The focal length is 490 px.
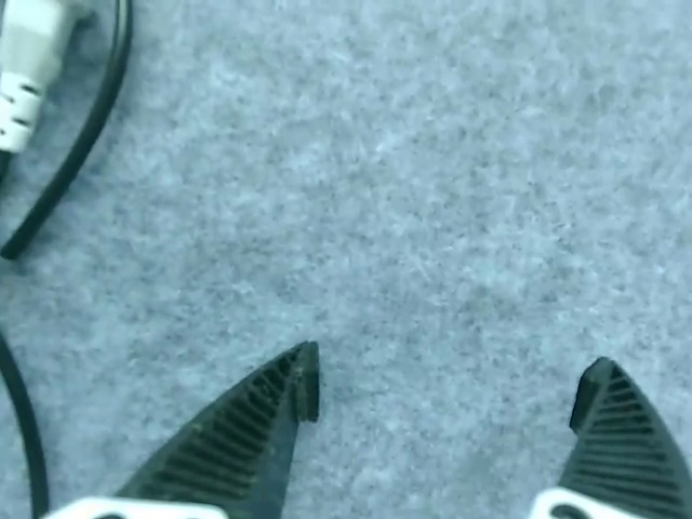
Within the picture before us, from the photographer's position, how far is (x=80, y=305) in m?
0.116

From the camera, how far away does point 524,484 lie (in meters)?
0.127

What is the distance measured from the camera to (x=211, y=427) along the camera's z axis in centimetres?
8.9

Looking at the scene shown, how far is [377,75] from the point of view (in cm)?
12.4

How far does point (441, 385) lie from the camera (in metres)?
0.126

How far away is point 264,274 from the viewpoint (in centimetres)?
12.1

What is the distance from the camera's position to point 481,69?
128 mm

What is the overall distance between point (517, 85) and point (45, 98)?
11.6 centimetres

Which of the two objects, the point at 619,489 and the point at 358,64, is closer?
the point at 619,489

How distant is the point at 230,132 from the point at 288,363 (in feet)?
0.189

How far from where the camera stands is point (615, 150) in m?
0.131

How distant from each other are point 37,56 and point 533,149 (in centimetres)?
11.9

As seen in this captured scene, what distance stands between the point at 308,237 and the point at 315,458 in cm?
5.5

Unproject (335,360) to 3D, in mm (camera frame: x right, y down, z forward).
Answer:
(-6, 25, 123)

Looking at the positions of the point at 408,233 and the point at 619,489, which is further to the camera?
the point at 408,233

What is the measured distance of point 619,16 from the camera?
0.433 feet

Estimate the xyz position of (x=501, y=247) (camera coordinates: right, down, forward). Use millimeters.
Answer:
(37, -3, 128)

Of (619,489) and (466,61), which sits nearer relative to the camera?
(619,489)

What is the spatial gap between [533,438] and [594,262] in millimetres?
49

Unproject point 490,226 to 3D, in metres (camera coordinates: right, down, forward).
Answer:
(0.035, -0.009, 0.128)

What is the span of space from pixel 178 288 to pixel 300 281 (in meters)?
0.029
